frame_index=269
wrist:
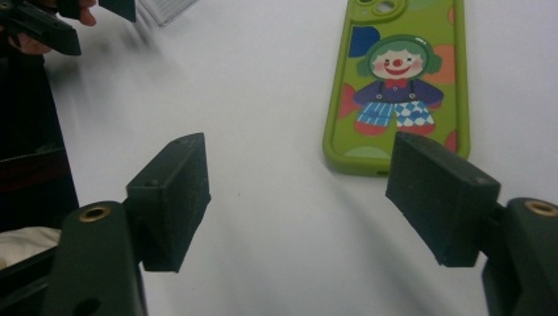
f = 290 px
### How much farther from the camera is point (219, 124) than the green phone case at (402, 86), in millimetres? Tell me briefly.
Estimated 49mm.

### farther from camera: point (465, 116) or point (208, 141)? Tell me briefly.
I think point (208, 141).

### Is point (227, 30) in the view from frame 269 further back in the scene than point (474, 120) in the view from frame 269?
Yes.

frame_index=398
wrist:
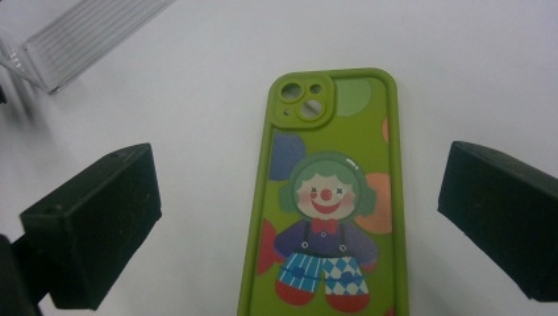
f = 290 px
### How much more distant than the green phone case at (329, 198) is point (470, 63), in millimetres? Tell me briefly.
By about 23mm.

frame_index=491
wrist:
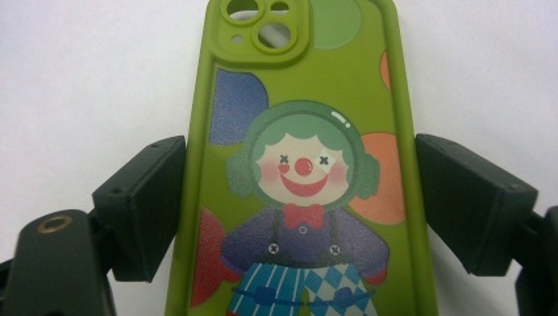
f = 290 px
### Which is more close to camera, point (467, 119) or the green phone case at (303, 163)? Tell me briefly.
The green phone case at (303, 163) is in front.

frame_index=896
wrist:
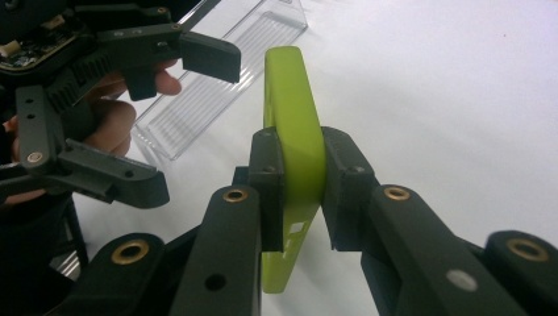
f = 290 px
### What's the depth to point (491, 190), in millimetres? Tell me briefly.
208mm from the camera.

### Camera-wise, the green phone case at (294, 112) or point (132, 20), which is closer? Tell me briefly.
Should be the green phone case at (294, 112).

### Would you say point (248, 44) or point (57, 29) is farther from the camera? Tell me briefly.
Point (248, 44) sits farther back.

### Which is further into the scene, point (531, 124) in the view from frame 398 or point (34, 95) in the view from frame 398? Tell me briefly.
Point (34, 95) in the view from frame 398.

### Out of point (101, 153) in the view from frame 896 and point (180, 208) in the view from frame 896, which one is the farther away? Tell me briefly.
It's point (180, 208) in the view from frame 896.

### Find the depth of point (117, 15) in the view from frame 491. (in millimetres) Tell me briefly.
136mm or so.

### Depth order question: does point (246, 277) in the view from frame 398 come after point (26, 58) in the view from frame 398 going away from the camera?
No.

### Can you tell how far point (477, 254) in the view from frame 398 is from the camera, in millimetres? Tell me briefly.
The camera is 130mm from point (477, 254) in the view from frame 398.

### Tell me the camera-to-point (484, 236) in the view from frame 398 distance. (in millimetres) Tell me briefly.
I'd estimate 76mm.

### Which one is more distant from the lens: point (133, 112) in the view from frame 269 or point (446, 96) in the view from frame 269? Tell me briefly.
I think point (133, 112) in the view from frame 269.

